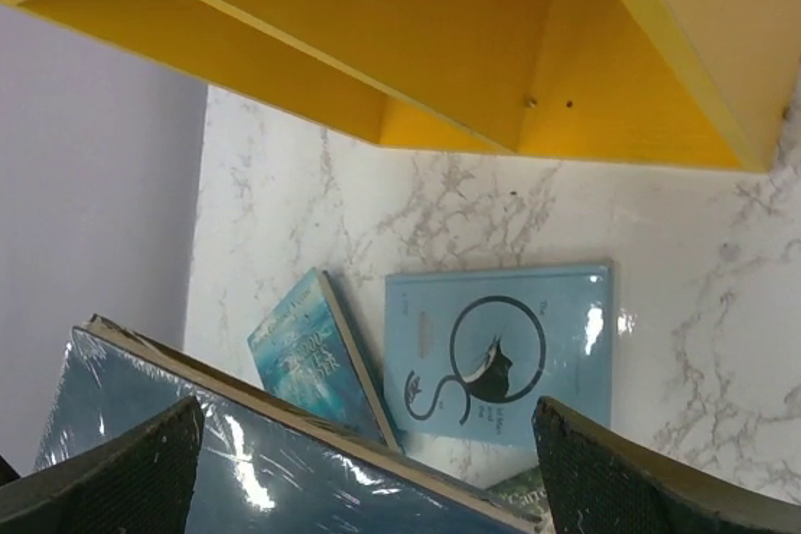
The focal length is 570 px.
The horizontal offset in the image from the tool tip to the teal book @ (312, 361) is 5.9 centimetres to the left.
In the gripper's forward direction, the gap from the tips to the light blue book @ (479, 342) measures 22.4 centimetres.
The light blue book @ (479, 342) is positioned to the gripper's right.
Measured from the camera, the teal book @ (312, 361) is 59.3 centimetres away.
